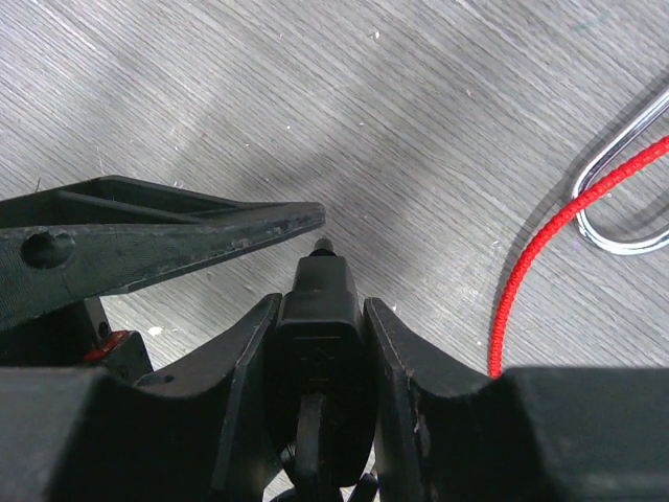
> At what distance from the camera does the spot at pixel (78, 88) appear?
193 millimeters
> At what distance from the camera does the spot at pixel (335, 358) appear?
105 millimeters
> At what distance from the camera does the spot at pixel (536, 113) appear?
166 millimeters
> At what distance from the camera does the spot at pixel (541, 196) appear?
175 millimeters
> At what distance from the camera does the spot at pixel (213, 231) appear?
112 millimeters
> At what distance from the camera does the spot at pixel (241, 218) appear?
124 millimeters
